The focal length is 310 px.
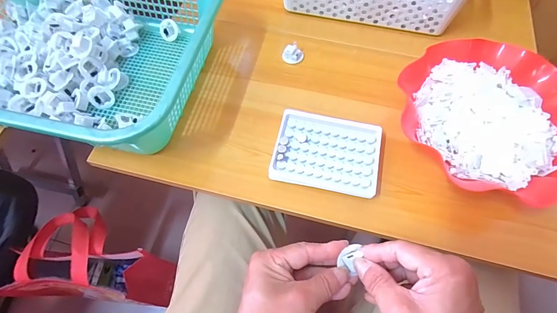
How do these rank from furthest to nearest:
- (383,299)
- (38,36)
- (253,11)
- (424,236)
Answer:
(253,11), (38,36), (424,236), (383,299)

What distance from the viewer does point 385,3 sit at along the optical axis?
18.88 inches

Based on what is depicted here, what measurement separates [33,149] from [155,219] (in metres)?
0.480

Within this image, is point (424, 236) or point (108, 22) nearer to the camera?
point (424, 236)

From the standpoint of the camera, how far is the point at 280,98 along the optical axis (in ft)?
1.520

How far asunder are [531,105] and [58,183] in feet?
4.455

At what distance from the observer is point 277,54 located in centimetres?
50.1

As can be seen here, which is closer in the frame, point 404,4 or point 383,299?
point 383,299

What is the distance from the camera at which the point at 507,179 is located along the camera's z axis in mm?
361

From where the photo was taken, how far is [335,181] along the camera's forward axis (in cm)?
38.2

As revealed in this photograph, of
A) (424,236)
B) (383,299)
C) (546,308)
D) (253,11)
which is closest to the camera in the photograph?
(383,299)

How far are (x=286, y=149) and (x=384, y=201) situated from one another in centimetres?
13.9

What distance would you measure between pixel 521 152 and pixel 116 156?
1.689 ft

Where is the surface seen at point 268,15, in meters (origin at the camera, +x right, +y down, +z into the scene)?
(-0.018, -0.246, 0.543)

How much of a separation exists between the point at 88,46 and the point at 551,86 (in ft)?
2.045

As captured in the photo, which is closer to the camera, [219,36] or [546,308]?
[219,36]

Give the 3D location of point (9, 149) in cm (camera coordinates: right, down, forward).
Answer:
(-77.4, -2.1, 89.3)

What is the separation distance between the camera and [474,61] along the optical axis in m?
0.425

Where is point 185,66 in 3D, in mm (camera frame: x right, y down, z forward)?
(-106, -103, 355)

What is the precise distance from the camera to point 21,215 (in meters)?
0.569

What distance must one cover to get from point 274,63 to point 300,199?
0.226 metres

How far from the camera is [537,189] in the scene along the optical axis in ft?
1.143

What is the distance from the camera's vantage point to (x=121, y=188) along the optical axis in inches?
35.49
